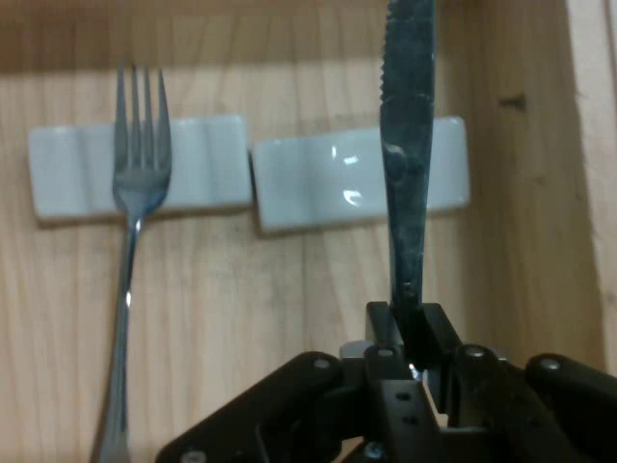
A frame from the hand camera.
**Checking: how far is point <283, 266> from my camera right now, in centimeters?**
Approx. 27.4cm.

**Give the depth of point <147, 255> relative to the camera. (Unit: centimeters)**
Approx. 27.0cm.

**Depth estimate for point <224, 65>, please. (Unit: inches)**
Approx. 10.7in.

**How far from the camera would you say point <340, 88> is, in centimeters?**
Approx. 27.5cm.

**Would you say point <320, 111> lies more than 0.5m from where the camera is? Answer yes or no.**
No.

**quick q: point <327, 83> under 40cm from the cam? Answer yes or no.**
Yes.

